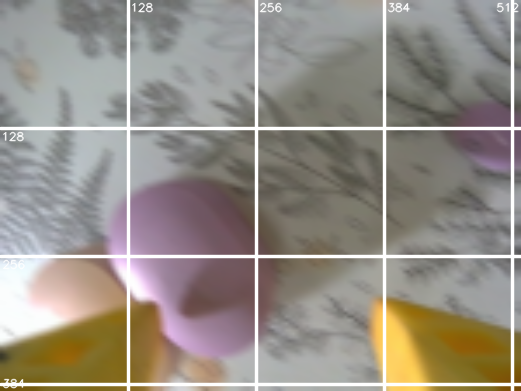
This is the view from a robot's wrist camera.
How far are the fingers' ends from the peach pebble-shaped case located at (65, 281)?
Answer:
6.9 centimeters
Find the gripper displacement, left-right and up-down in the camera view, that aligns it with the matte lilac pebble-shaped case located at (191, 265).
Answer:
left 2.3 centimeters, up 1.1 centimeters
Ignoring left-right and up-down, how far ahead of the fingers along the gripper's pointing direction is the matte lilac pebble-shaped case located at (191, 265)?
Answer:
1.0 centimeters
